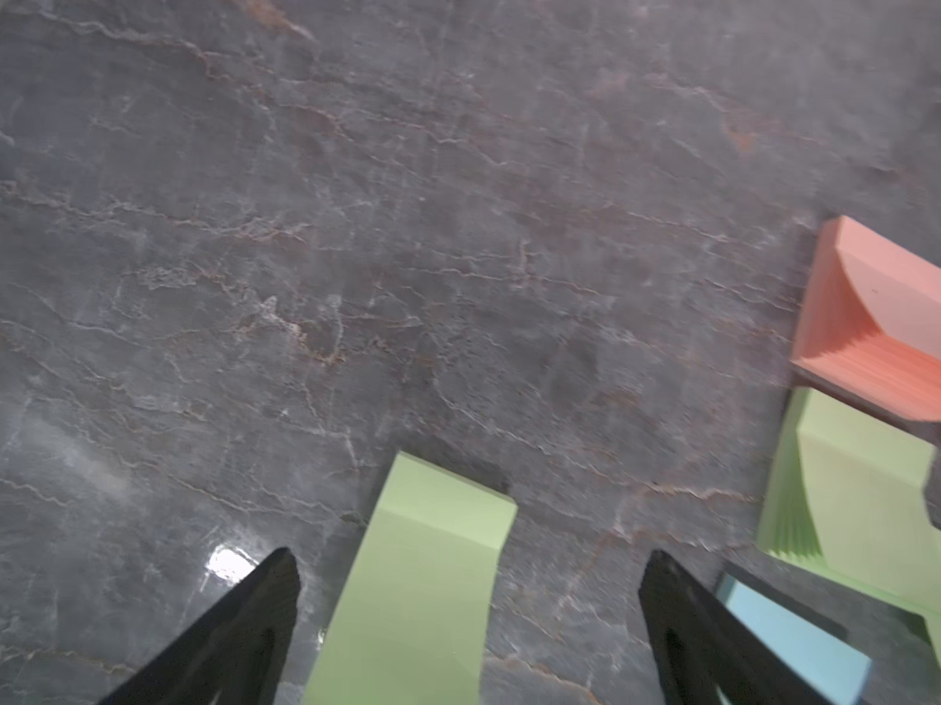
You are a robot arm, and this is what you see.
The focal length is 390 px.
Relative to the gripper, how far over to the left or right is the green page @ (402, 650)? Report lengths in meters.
Left: 0.019 metres
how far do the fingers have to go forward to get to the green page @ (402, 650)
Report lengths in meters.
Approx. 0.007 metres
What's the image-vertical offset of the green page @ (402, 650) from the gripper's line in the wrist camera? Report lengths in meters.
Down: 0.045 metres
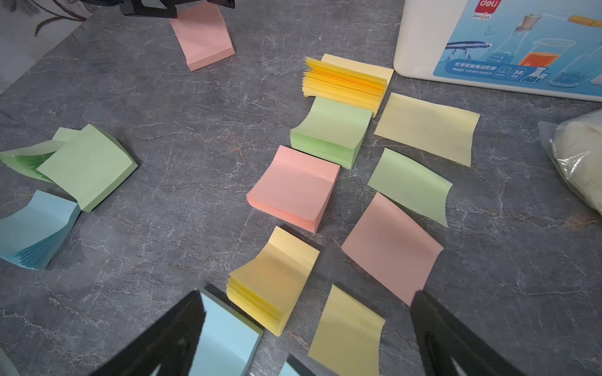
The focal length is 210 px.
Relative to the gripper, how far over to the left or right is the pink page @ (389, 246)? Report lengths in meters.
Right: 0.080 metres
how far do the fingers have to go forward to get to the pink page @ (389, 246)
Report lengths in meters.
Approx. 0.097 metres
